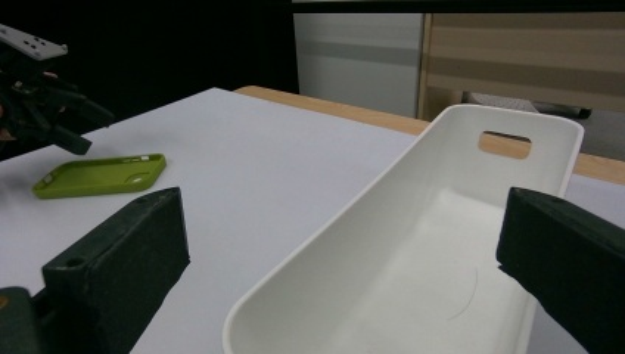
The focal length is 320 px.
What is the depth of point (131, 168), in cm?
43.9
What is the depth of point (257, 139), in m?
0.489
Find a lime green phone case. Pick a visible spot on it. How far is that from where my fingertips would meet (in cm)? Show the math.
Where the fingertips would meet: at (337, 195), depth ≈ 11.2 cm
Lime green phone case: at (120, 174), depth ≈ 42.9 cm
Forward = object depth − fingertip depth = 42.9 − 11.2 = 31.7 cm
Right of the fingertips ≈ -26.7 cm
Down from the fingertips ≈ -0.9 cm
Total distance = √(forward² + right² + down²) = √(31.7² + (-26.7)² + (-0.9)²) = 41.5 cm
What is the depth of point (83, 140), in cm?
39.5
